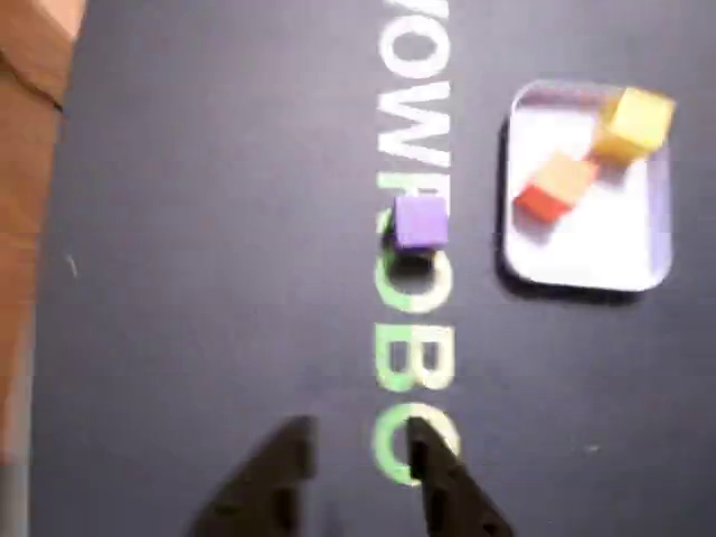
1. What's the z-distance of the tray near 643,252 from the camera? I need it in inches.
9.3 in.
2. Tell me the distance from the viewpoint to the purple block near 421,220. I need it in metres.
0.215 m.
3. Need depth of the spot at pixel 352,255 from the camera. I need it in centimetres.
23.5 cm.
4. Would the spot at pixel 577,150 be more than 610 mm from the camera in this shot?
No.
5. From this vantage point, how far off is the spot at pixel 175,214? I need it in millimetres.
236 mm.
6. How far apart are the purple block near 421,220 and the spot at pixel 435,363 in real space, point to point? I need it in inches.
3.3 in.
